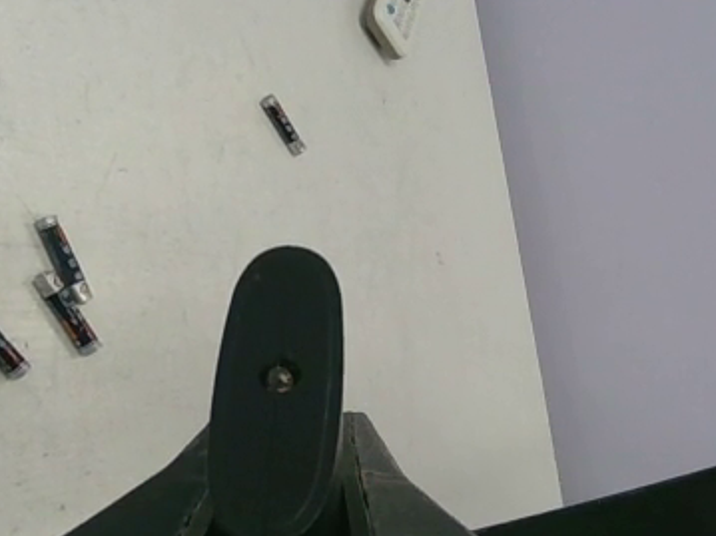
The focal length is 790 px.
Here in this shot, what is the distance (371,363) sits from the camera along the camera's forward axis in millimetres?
563

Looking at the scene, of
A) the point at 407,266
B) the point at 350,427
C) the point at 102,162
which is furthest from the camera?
the point at 407,266

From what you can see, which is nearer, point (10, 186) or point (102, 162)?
point (10, 186)

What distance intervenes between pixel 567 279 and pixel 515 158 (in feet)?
0.47

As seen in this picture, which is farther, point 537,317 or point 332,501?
point 537,317

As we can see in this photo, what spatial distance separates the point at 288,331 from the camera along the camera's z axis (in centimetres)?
9.3

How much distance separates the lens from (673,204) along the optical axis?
0.78 metres

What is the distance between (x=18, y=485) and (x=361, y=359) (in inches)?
10.88

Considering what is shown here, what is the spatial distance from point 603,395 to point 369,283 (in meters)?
0.35

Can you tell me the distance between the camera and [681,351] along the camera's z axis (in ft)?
2.53

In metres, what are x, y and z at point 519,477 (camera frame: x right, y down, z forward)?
(0.152, 0.197, 0.730)

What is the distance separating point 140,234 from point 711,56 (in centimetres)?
60.1

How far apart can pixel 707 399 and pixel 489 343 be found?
22.3 centimetres

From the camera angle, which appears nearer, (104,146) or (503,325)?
(104,146)

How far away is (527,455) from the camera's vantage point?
756 millimetres

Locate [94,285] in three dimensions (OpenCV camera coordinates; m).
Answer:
(-0.129, 0.009, 0.378)

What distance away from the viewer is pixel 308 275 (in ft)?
0.32

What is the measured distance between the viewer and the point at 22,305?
1.128 feet

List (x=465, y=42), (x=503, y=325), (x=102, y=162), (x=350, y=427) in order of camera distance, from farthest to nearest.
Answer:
1. (x=465, y=42)
2. (x=503, y=325)
3. (x=102, y=162)
4. (x=350, y=427)

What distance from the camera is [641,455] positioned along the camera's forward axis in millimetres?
789

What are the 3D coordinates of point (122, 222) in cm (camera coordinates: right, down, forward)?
(-12.1, -2.3, 40.2)

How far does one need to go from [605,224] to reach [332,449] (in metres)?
0.78

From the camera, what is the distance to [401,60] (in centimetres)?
69.8
